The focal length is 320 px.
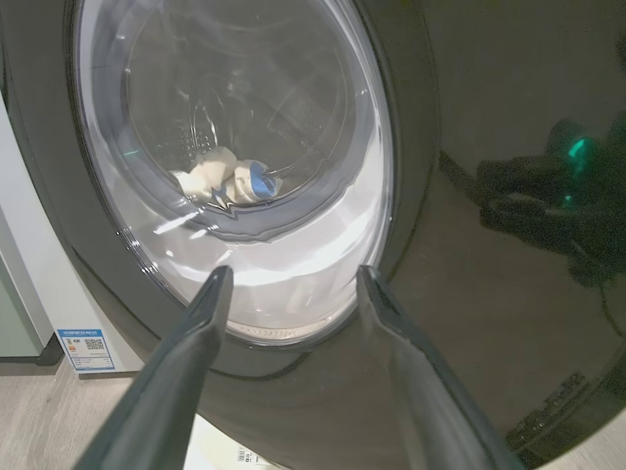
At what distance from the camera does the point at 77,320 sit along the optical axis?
0.476m

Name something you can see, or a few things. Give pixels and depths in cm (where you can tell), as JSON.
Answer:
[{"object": "small blue label", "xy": [84, 349], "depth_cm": 51.9}, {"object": "clothes", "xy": [225, 183]}]

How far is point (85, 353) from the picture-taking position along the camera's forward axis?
52.5cm

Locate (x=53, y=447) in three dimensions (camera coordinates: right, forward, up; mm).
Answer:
(-430, 488, -354)

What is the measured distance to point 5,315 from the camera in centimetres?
45.0

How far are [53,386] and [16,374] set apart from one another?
0.292ft

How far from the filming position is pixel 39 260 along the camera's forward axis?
40.4 centimetres

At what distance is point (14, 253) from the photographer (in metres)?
0.408

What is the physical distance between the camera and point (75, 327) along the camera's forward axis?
0.485m

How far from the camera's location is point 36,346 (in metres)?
0.505

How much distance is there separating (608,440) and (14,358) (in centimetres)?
112.9

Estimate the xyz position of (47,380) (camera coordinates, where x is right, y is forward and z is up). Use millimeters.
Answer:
(-518, 577, -286)

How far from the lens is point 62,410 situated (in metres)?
0.538
